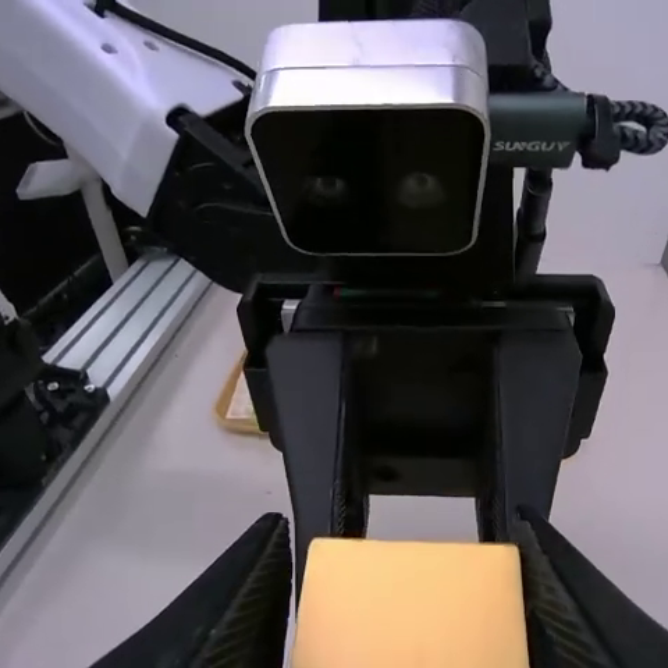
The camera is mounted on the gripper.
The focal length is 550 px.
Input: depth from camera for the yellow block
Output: 7.7 cm
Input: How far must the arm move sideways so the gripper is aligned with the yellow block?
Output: Left 0.2 cm
